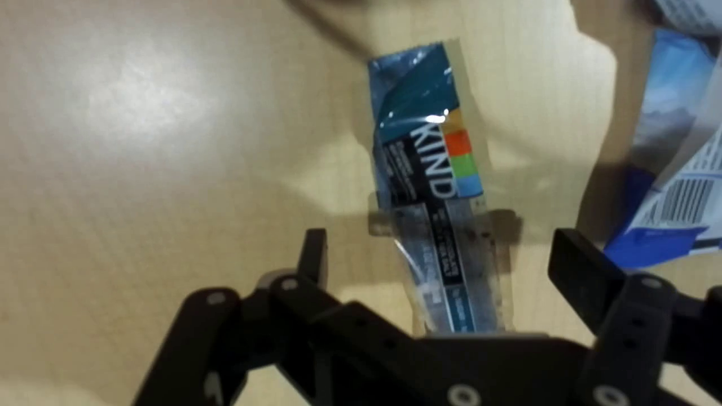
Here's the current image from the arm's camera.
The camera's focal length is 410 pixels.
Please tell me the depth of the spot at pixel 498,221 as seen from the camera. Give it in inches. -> Somewhere near 7.3 in.
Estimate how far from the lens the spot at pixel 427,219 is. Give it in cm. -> It's roughly 17.6 cm from the lens.
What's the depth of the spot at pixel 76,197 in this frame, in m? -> 0.196 m.
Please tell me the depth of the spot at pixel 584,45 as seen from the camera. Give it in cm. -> 15.6 cm or so.
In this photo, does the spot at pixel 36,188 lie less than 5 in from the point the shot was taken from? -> nope
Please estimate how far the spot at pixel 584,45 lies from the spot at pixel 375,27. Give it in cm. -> 7.9 cm
